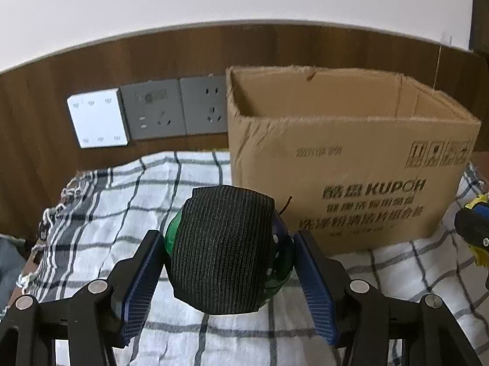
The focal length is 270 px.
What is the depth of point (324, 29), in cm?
30.2
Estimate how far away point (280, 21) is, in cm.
31.6
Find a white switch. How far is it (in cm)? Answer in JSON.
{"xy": [96, 112], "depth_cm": 35.2}
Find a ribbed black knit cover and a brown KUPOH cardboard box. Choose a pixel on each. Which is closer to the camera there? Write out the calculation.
Ribbed black knit cover: pixel (217, 271), depth ≈ 9.0 cm
Brown KUPOH cardboard box: pixel (367, 153), depth ≈ 17.5 cm
Compare the depths: 9.0 < 17.5
Closer: ribbed black knit cover
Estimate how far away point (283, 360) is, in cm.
16.6
